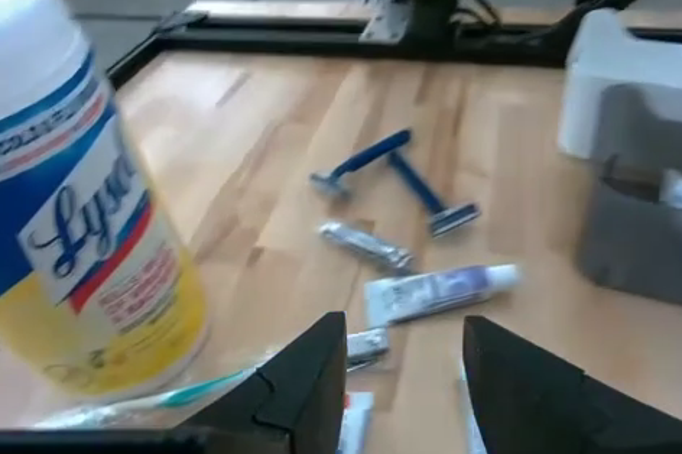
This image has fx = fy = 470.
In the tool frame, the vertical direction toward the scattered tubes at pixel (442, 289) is down.
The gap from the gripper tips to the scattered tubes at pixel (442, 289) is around 20 cm.
